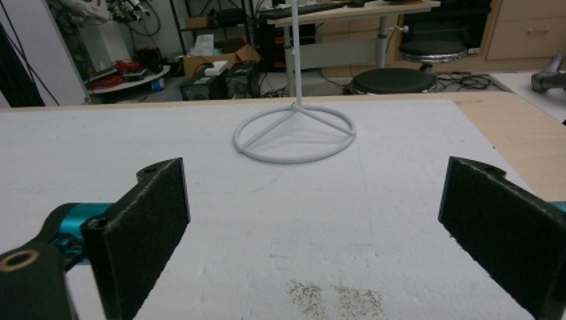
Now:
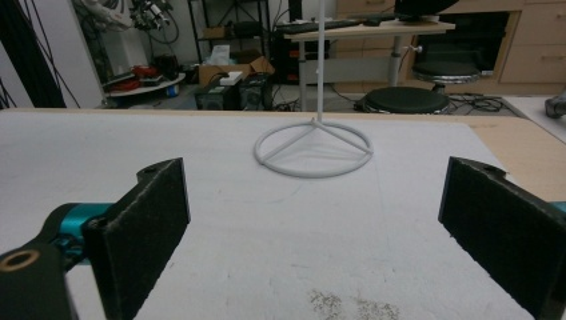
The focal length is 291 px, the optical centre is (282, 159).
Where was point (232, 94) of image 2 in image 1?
[218, 84]
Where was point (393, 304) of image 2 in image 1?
[375, 290]
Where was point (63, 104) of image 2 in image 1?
[41, 103]
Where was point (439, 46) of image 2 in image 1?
[426, 25]
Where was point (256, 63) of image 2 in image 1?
[242, 51]
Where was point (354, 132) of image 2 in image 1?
[337, 115]
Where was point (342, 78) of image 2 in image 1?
[329, 62]
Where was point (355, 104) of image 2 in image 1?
[344, 88]
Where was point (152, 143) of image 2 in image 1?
[128, 137]
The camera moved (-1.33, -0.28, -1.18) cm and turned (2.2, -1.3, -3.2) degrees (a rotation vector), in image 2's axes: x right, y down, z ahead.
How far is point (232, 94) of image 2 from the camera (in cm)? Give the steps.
In image 1: (218, 84)
Lens distortion: small
With the camera's turn undone = (218, 84) rotated by (-2.2, 1.3, 3.2) degrees = (229, 93)
Parallax in x = 229 - 232 = -3 px, too small to triangulate
Estimated depth ~ 169.0 cm
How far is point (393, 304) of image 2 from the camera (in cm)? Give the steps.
In image 1: (375, 290)
Lens distortion: small
With the camera's turn undone = (375, 290) rotated by (-2.2, 1.3, 3.2) degrees = (376, 310)
Parallax in x = 376 - 393 = -17 px
Pixels from centre = 376 - 282 = 94 px
Depth = (focal length * move right - pixels from centre * move ahead) / parallax = (291 * (-1.33) - 94 * (-1.18)) / (-17) = (-387.03 - (-110.92)) / (-17) = -276.11 / (-17) = 16.2 cm
